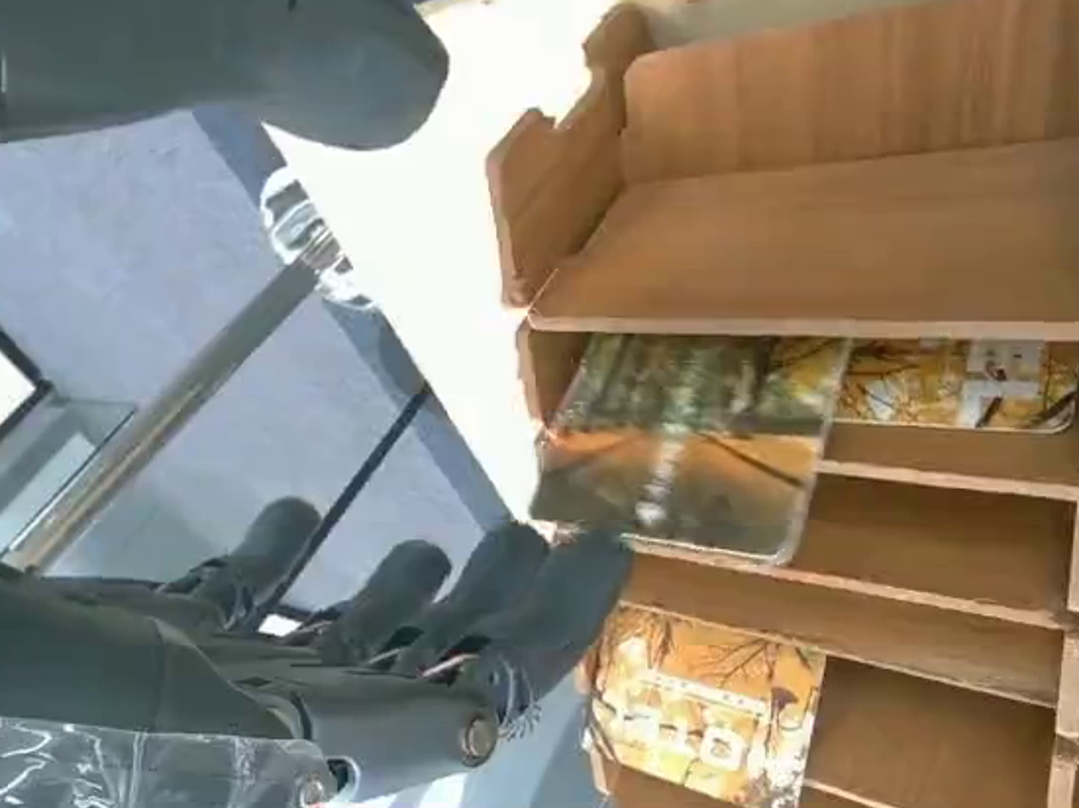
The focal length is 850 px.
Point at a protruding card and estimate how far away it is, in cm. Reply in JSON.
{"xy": [685, 440], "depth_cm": 16.0}
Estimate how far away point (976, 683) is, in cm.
16.2
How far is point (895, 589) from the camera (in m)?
0.156
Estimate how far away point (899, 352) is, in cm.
15.0
